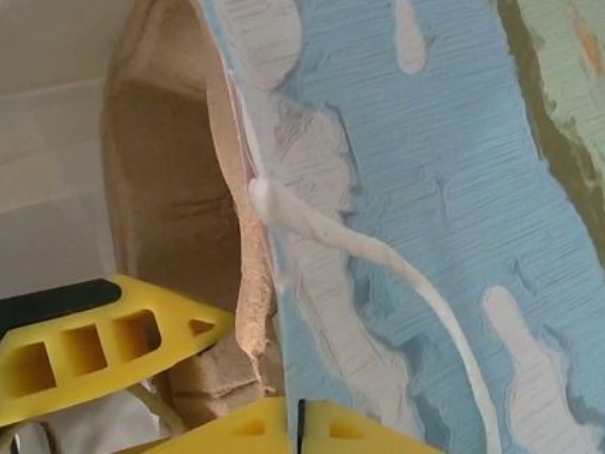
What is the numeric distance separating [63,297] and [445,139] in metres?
0.091

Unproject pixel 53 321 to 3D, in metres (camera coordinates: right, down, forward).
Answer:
(-0.053, 0.020, 0.116)

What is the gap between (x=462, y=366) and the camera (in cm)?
11.7

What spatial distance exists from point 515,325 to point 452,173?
39mm

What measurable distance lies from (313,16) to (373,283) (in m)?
0.053

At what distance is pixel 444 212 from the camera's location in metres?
0.122

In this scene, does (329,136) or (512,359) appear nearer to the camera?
(329,136)

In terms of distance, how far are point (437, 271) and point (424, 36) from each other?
0.173 feet

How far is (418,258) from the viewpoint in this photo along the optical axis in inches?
4.52

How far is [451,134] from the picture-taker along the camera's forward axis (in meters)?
0.126

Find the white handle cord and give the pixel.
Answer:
[407, 277]

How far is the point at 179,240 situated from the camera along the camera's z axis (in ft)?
0.581

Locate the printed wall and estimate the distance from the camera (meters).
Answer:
[478, 170], 0.130 meters

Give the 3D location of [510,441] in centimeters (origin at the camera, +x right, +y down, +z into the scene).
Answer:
(4.7, 4.8, 12.5)

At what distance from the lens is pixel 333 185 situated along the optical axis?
0.105 meters

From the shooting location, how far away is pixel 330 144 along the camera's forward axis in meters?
0.106

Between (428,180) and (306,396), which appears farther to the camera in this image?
(428,180)

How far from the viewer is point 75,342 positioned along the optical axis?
0.386 feet
